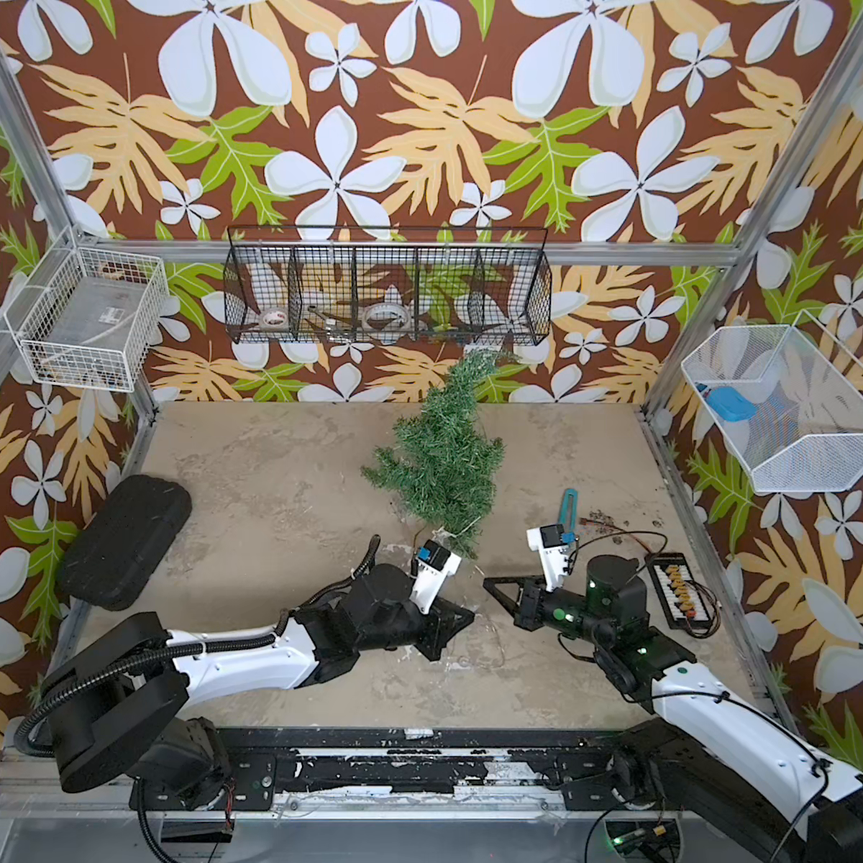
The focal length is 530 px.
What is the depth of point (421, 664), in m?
0.867
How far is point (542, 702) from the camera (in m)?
0.834
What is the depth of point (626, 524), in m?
1.036
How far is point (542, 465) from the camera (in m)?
1.134
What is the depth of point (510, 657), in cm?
87.7
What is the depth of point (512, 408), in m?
1.240
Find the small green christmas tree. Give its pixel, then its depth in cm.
(441, 463), 79.0 cm
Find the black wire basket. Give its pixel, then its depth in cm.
(372, 284), 98.7 cm
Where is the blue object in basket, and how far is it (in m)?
(733, 405), 0.874 m
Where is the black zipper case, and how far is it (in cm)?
(131, 527), 95.6 cm
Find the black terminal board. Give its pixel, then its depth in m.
(678, 591), 0.928 m
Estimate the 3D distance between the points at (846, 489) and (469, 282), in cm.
66.0
